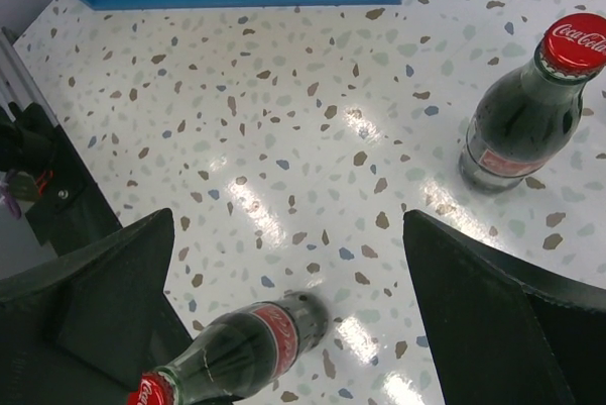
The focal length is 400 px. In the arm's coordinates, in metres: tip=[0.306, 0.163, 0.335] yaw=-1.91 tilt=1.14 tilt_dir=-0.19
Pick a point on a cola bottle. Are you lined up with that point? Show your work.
Cola bottle: pixel (239, 351)
Going straight down, the gripper lands at: (380, 252)
Error right in the picture ≈ -0.074 m
Error up in the picture ≈ -0.073 m
Picture right, in the arm's axes = (cos(yaw), sin(yaw)) = (cos(-1.91), sin(-1.91)) = (-0.333, -0.943)
Picture up, in the arm's axes = (-sin(yaw), cos(yaw)) = (0.943, -0.333)
Move = error right * picture right + error up * picture up = -0.074 * (-0.333, -0.943) + (-0.073) * (0.943, -0.333) = (-0.044, 0.094) m
New position = tip + move = (0.306, 0.163) + (-0.044, 0.094) = (0.262, 0.257) m
Distance to move = sqrt((-0.044)^2 + 0.094^2) = 0.104 m
Lined up (within 0.02 m)? 0.104 >= 0.02, so no
